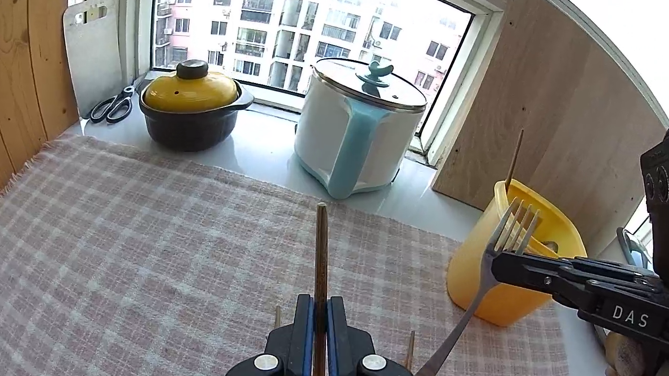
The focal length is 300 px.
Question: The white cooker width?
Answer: 6.1 inches

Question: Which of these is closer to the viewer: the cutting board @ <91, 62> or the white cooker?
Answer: the white cooker

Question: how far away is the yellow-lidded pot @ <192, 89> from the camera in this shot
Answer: 13.8 inches

